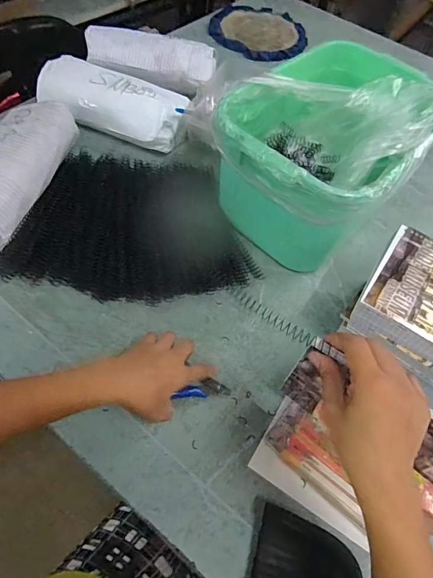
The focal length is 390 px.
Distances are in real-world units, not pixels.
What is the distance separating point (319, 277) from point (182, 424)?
0.997 ft

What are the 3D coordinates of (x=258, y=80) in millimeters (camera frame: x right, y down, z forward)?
(59, -290, 534)

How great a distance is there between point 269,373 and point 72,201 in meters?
0.392

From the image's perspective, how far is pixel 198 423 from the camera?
1.545 feet

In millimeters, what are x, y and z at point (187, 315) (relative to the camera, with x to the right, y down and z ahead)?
(-41, 37, 542)

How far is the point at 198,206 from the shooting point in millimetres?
610

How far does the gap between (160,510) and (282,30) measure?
1101 mm

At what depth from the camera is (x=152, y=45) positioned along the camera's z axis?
769 mm

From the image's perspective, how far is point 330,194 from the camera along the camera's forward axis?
0.433 metres

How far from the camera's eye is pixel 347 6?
203.6cm

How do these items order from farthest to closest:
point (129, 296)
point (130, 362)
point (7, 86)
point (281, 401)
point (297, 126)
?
point (7, 86)
point (297, 126)
point (129, 296)
point (281, 401)
point (130, 362)

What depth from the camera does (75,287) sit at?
0.549 meters

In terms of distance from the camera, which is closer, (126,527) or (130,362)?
(130,362)

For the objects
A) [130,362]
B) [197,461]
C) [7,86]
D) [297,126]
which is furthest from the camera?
[7,86]

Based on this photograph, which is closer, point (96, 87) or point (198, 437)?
point (198, 437)

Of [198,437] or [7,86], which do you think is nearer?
[198,437]

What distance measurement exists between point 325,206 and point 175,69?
50.5cm

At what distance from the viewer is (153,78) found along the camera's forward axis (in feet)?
2.534

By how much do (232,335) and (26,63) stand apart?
3.770ft

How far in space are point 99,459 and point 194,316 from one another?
0.212m

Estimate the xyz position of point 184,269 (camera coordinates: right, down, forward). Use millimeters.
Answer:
(-47, -28, 564)

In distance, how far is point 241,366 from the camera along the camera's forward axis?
1.684 ft

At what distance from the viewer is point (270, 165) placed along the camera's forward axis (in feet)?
1.483
